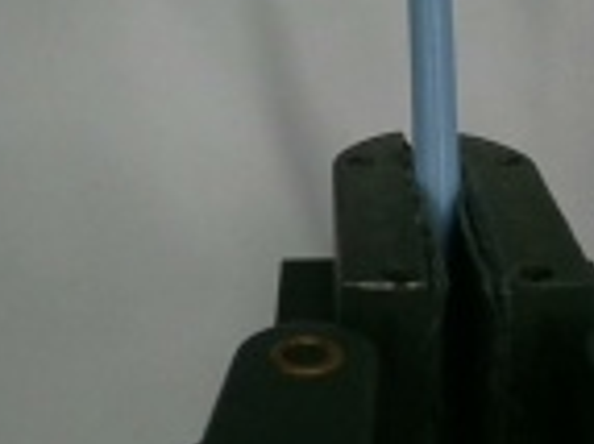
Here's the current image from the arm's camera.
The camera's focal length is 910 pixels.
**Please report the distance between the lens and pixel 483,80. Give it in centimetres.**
13.8 centimetres

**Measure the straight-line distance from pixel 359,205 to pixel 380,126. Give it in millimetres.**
51 millimetres

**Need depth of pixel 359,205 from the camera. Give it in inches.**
3.4 inches

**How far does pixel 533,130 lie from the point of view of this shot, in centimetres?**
13.6 centimetres

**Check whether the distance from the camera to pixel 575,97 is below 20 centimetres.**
yes

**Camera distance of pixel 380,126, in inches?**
5.3 inches

